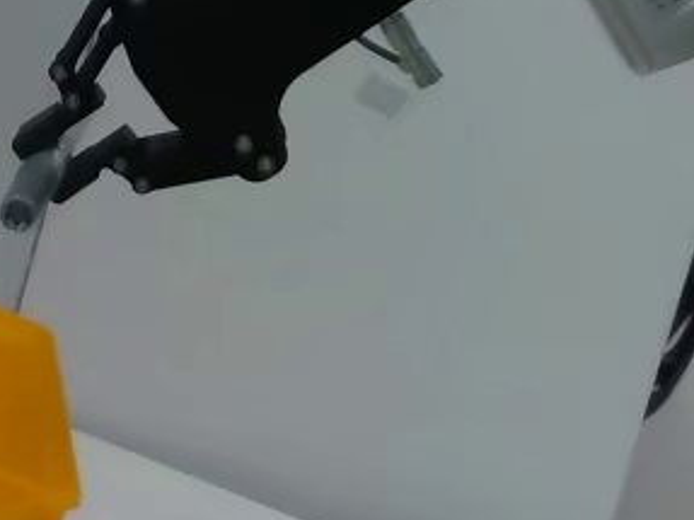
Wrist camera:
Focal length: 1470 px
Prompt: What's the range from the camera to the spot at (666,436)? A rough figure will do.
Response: Around 251 centimeters.

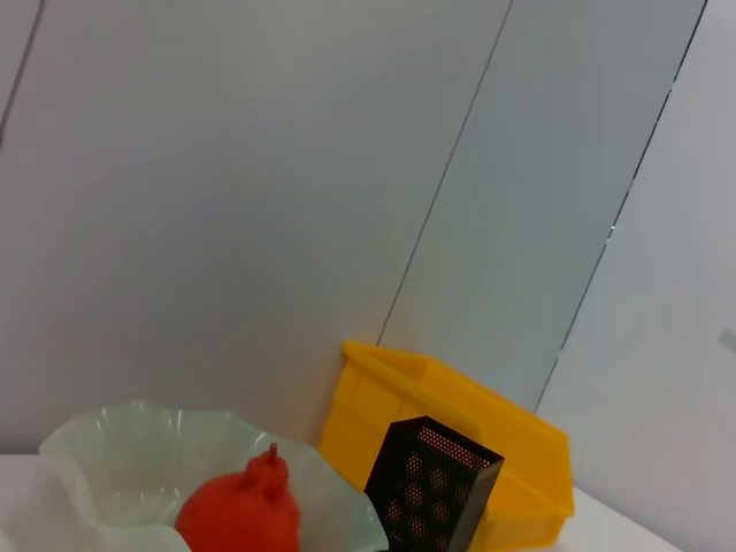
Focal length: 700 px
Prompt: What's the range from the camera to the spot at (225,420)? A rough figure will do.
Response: Around 54 centimeters.

